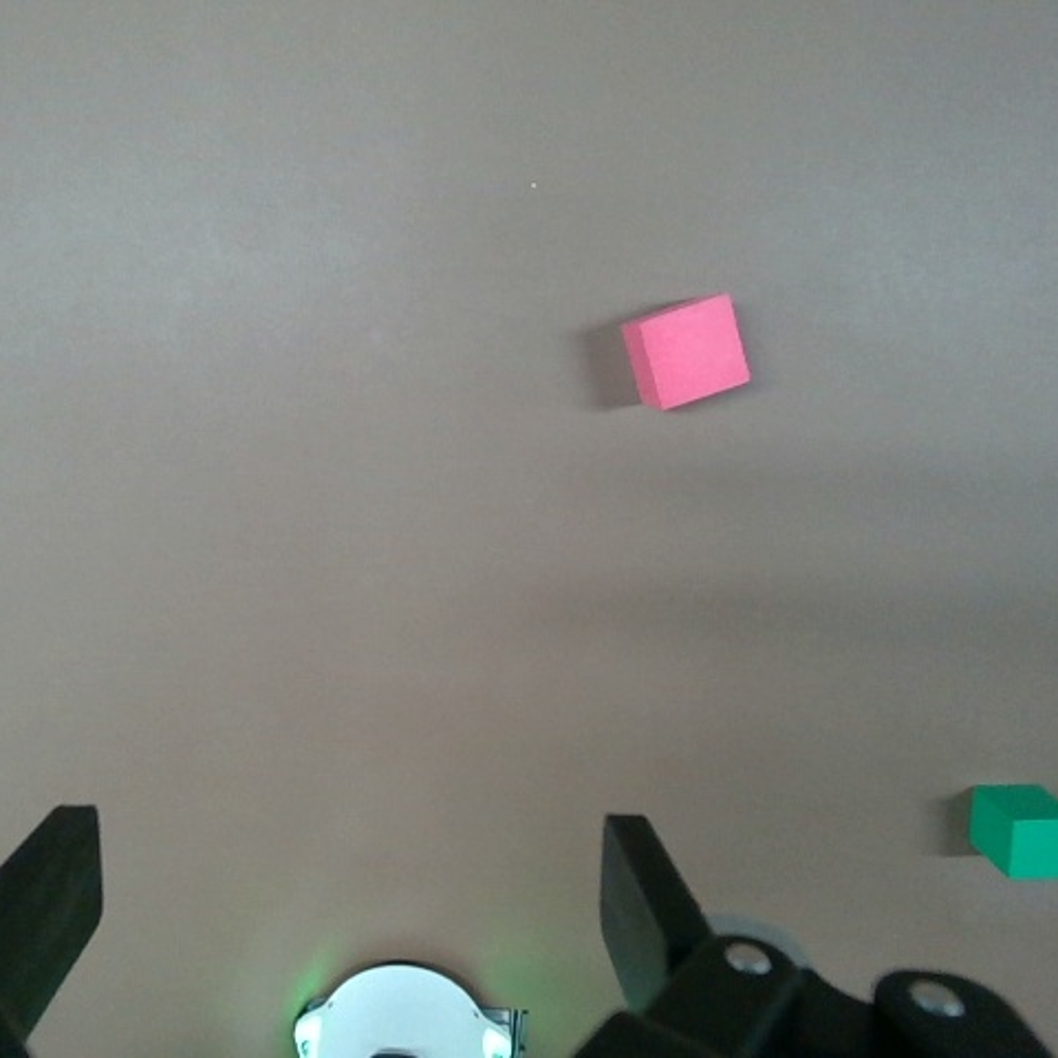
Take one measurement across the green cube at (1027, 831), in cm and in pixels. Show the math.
Physical size ≈ 6.9 cm
Edges: (1027, 785), (1027, 878)
Apparent size = 878 - 785 = 93 px
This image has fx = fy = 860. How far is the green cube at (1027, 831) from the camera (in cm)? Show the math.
Distance from the camera = focal length × physical size / apparent size = 860 × 6.9 / 93 = 63.8 cm
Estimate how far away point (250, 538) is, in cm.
65.9
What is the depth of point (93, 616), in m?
0.680
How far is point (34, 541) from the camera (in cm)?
66.9
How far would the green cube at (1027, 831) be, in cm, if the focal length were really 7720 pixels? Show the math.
Distance from the camera = focal length × physical size / apparent size = 7720 × 6.9 / 93 = 572.8 cm
